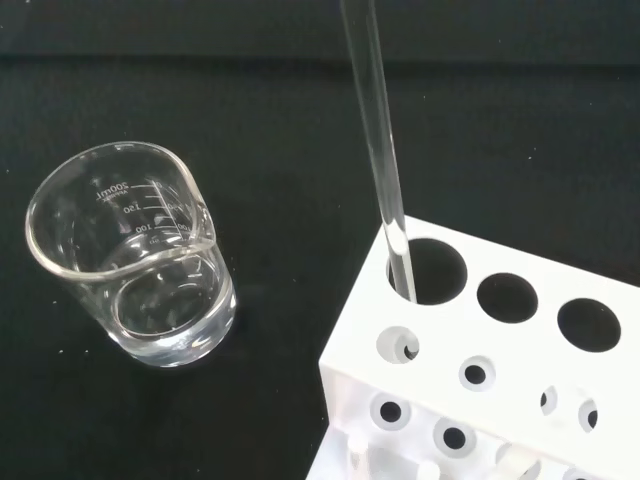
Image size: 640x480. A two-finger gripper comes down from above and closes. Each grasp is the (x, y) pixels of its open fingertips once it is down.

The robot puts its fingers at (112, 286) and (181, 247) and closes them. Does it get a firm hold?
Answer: No

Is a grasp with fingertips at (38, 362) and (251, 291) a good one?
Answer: No

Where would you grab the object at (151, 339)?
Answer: [[54, 318], [232, 219]]

